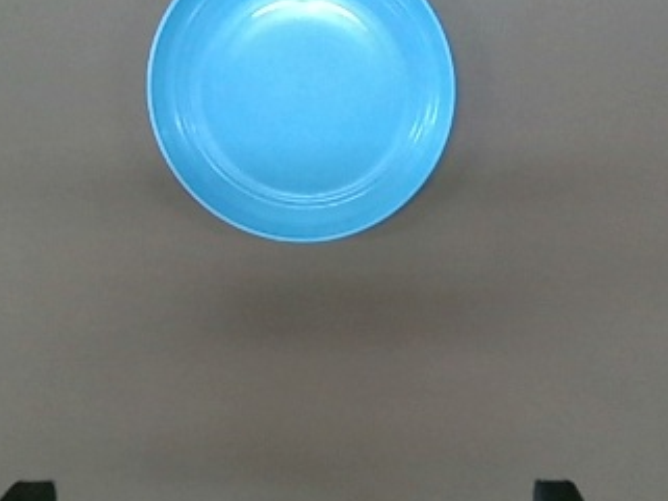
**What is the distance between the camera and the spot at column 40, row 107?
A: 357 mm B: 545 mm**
B

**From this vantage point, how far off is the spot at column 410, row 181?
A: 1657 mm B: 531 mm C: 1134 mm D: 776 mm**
B

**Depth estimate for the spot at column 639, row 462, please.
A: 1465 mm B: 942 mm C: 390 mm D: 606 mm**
D

